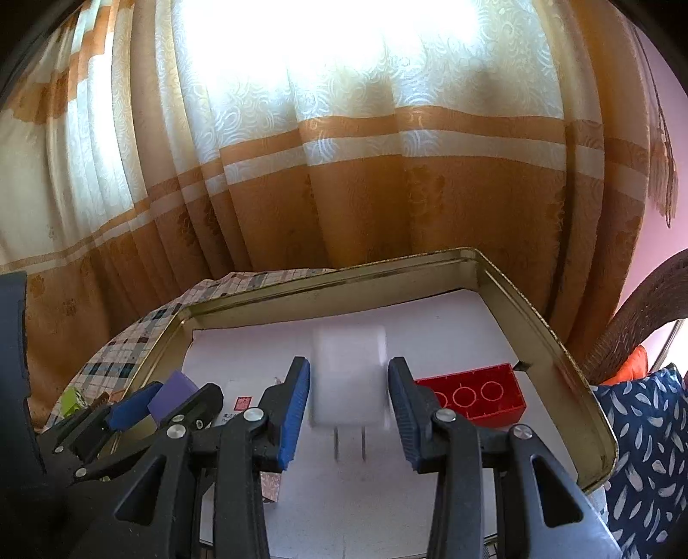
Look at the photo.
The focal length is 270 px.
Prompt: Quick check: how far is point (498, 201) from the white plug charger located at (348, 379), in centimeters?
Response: 35.6 cm

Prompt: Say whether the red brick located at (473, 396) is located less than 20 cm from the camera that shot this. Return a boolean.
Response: true

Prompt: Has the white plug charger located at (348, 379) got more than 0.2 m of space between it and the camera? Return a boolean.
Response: false

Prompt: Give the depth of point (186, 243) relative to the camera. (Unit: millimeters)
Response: 497 mm

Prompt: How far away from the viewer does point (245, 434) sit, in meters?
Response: 0.066 m

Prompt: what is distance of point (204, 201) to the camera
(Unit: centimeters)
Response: 46.7 cm

